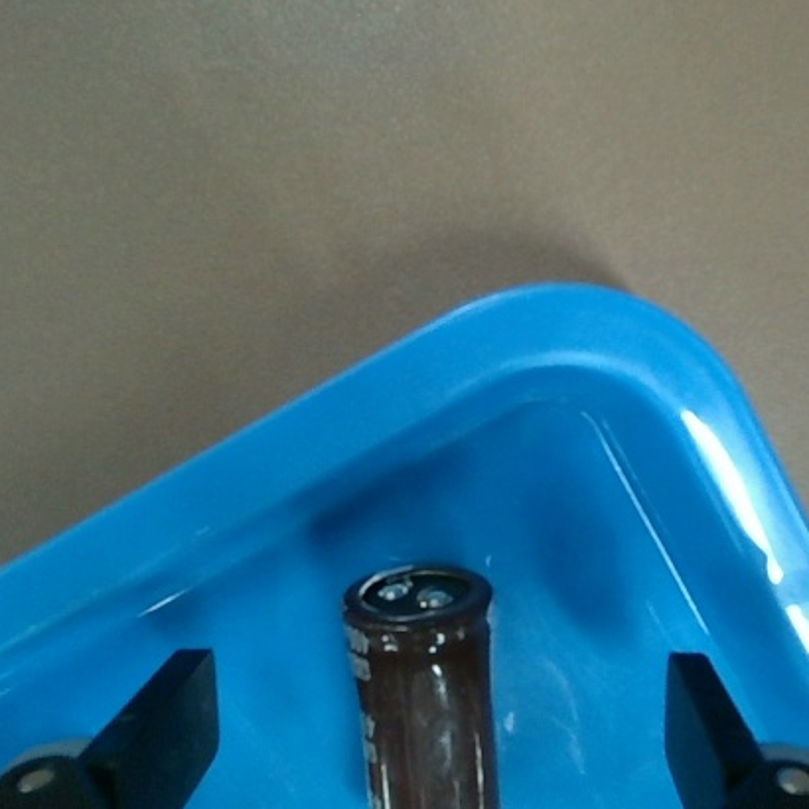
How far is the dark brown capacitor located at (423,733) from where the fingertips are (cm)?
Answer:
2.7 cm
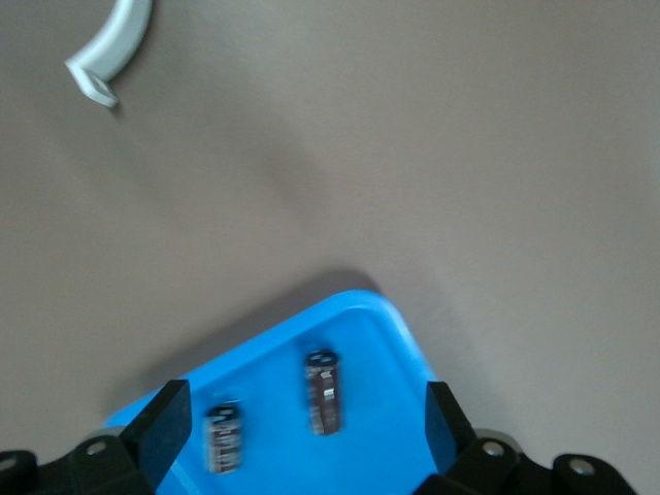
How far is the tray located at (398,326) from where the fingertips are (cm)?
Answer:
14.3 cm
